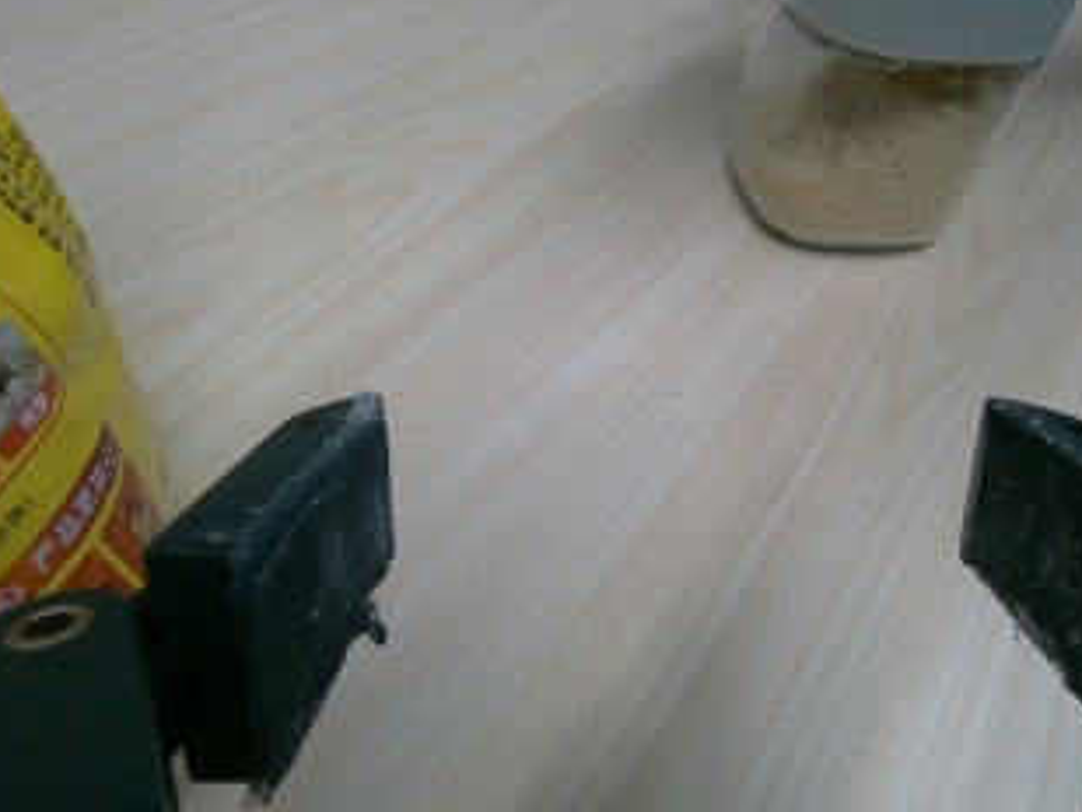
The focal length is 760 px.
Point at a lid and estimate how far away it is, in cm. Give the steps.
Pixel: (940, 15)
Edges: (796, 17), (1066, 17)
Span in pixels = 1066 - 796 = 270 px
Real span ≈ 6.6 cm
Depth = focal length · real span / span in pixels = 760 · 6.6 / 270 = 18.6 cm
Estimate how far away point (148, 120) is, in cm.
26.0
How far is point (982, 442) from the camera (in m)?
0.094
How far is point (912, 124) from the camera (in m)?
0.212
